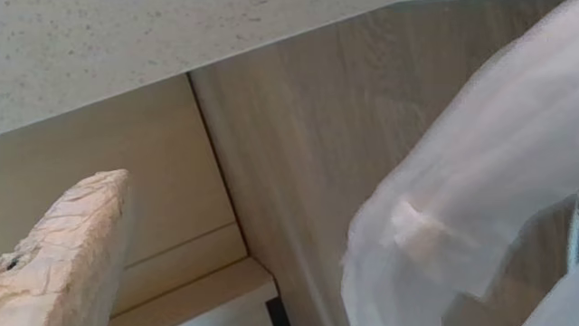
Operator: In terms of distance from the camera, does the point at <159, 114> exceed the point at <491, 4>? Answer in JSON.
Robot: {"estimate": true}
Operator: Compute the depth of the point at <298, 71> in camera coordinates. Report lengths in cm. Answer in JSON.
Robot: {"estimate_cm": 115.2}
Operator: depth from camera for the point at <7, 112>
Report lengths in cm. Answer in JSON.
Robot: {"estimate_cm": 49.3}
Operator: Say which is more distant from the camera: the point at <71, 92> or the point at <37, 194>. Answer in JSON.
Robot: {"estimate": "point at <37, 194>"}
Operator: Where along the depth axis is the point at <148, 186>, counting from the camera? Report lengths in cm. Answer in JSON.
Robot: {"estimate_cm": 220.3}
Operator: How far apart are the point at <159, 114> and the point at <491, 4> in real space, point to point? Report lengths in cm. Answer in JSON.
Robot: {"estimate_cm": 173.0}
